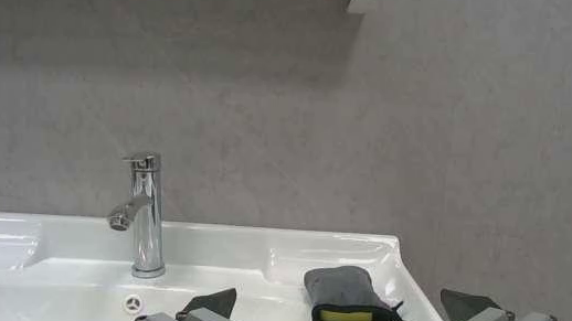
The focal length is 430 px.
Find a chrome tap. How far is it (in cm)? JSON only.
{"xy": [143, 175], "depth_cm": 62.5}
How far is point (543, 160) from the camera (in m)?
0.74
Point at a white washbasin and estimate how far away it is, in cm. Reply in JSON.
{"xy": [52, 282], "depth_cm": 62.9}
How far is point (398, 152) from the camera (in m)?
0.73
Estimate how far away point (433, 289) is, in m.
0.78
